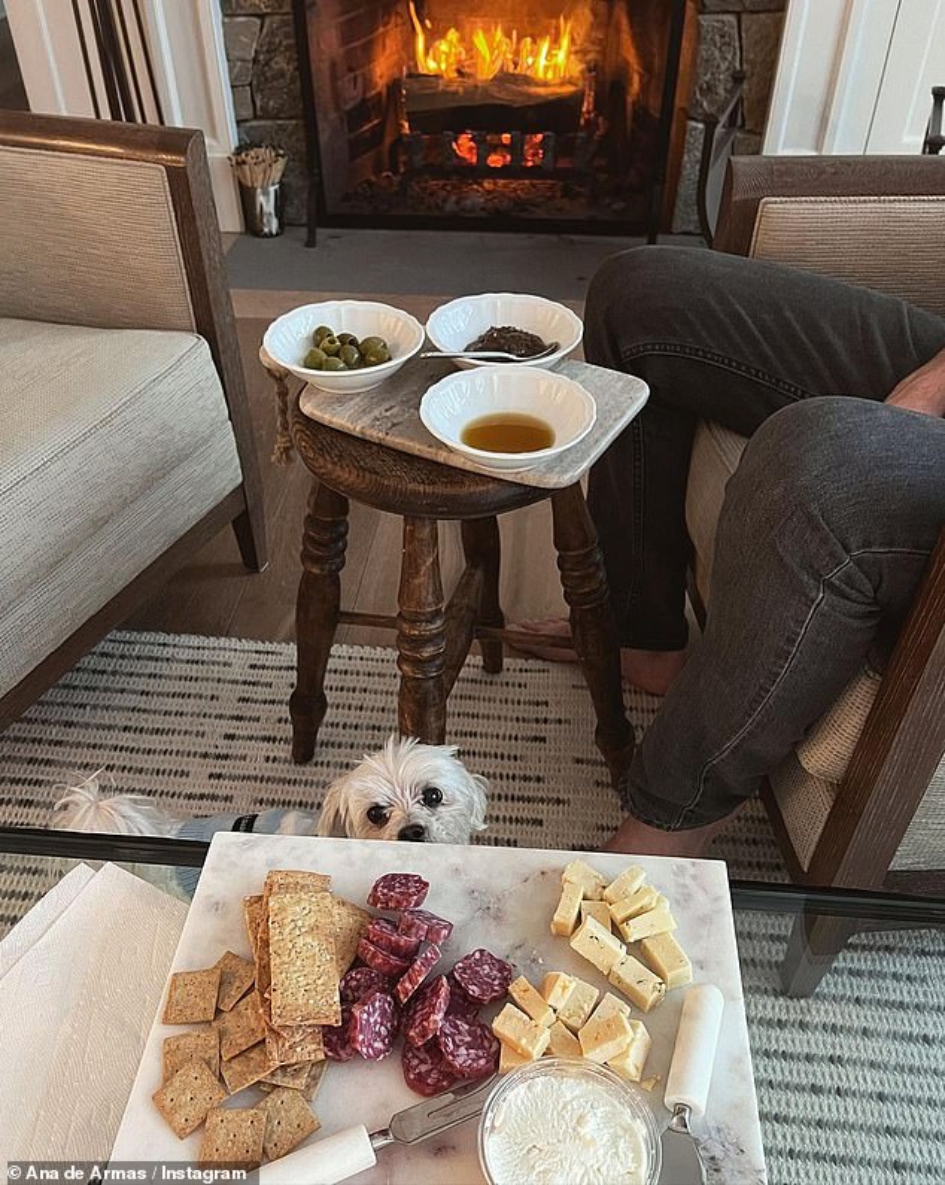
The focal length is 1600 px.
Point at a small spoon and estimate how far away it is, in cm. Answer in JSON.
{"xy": [492, 355], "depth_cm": 133.4}
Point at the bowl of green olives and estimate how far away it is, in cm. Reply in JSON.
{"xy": [343, 343], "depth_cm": 133.4}
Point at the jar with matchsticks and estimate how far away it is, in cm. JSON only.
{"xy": [260, 187], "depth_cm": 263.3}
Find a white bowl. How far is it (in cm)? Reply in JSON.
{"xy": [507, 398], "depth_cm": 130.7}
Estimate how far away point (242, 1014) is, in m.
1.029
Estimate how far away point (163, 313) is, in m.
1.620
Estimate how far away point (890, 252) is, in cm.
148.4
